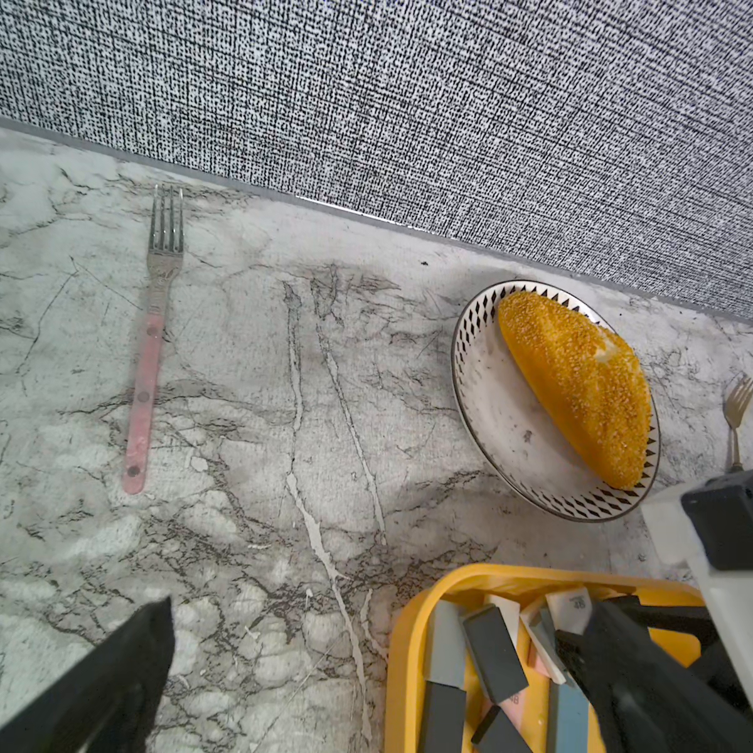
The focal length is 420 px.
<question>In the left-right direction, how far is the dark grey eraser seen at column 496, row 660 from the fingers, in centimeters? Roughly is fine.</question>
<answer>8 cm to the right</answer>
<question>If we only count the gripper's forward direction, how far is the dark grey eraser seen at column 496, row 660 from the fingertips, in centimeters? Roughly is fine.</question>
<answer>9 cm</answer>
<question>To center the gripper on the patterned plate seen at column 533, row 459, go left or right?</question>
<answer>right</answer>
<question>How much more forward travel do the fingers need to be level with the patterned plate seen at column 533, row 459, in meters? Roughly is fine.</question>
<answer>0.22 m</answer>
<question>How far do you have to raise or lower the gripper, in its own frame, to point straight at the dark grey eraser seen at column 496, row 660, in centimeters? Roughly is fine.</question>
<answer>16 cm down</answer>
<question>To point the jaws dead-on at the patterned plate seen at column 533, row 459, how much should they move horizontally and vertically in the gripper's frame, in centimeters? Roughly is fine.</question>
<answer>13 cm to the right / 12 cm down</answer>
